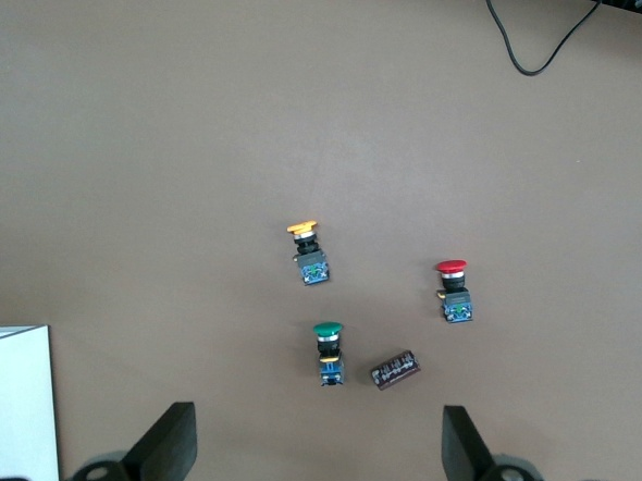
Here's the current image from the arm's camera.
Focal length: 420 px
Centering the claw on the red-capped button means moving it 14.9 centimetres to the right and 1.2 centimetres up.
